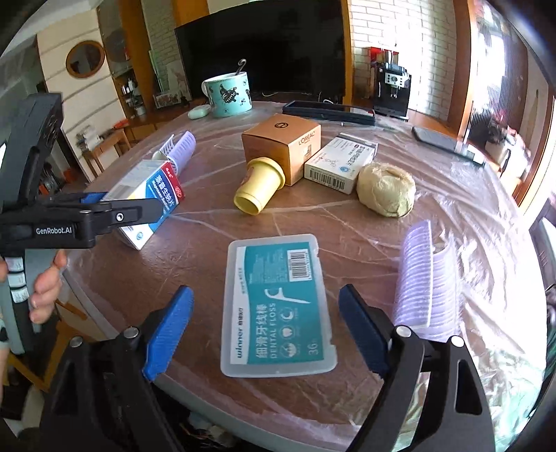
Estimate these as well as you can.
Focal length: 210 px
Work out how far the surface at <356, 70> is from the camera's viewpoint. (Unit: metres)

about 1.138 metres

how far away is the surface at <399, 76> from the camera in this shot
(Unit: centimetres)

about 77.5 centimetres

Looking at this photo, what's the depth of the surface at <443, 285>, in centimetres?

about 10.2 centimetres

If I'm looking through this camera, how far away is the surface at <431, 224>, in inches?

about 5.8 inches

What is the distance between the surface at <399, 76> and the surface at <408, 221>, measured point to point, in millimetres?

about 1233 millimetres

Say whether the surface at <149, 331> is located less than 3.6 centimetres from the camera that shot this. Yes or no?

no

